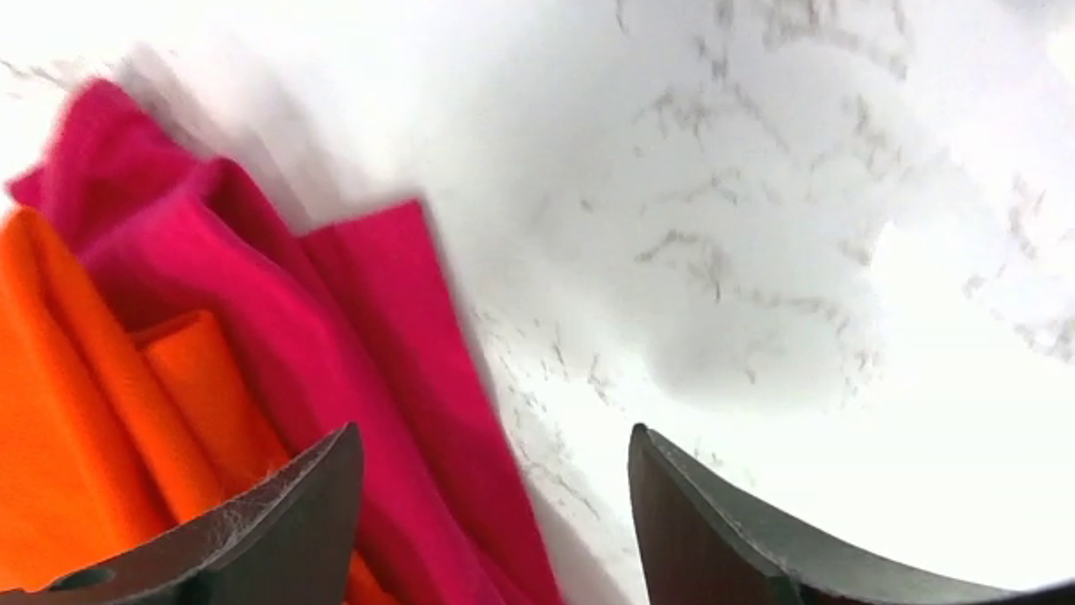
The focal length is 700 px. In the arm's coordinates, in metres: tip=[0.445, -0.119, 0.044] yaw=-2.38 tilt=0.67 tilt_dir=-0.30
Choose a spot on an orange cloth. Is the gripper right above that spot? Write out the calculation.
Orange cloth: pixel (88, 436)
Spot straight below the gripper: (539, 397)
Offset right in the picture ~ -0.090 m
Offset up in the picture ~ -0.001 m
Picture right, in the arm's axes = (cos(yaw), sin(yaw)) = (cos(-2.38), sin(-2.38)) = (-0.724, -0.690)
Picture up, in the arm's axes = (-sin(yaw), cos(yaw)) = (0.690, -0.724)
Move = offset right * picture right + offset up * picture up = -0.090 * (-0.724, -0.690) + (-0.001) * (0.690, -0.724) = (0.064, 0.063) m
New position = tip + move = (0.445, -0.119) + (0.064, 0.063) = (0.509, -0.056) m
Length of the move = sqrt(0.064**2 + 0.063**2) = 0.090 m
Lined up (within 0.02 m)? 0.090 >= 0.02, so no
